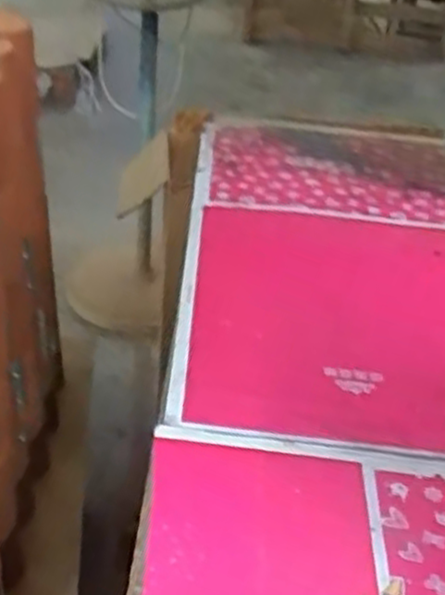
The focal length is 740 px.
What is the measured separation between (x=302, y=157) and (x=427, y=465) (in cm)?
57.6

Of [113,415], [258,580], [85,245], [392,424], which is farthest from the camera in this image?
[85,245]

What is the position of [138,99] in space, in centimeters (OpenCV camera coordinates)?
(-18.4, -41.9, 166.2)

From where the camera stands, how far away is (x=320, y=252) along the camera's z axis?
3.255 feet

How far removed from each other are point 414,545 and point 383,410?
0.154 meters

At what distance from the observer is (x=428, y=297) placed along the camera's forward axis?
95.3cm

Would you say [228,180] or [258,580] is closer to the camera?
[258,580]

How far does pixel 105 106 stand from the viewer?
8.950 feet

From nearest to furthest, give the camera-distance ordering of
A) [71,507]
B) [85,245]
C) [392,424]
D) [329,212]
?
1. [392,424]
2. [71,507]
3. [329,212]
4. [85,245]

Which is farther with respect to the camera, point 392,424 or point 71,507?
point 71,507

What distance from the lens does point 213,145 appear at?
113.1 centimetres

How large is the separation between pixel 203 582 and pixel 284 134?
761 mm

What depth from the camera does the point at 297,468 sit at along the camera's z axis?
617 millimetres

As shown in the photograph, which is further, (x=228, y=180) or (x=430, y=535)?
(x=228, y=180)

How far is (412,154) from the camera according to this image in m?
1.139

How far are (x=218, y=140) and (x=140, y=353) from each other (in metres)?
0.744

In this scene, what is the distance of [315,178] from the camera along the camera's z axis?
1.047 m

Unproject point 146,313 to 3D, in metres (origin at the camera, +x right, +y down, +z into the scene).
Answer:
(-0.188, 0.042, 1.832)

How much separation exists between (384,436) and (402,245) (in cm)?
35.0

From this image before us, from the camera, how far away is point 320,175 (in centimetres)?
106.0

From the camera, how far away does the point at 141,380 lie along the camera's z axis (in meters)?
1.669

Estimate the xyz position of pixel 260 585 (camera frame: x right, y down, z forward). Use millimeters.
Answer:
(28, 208, 520)
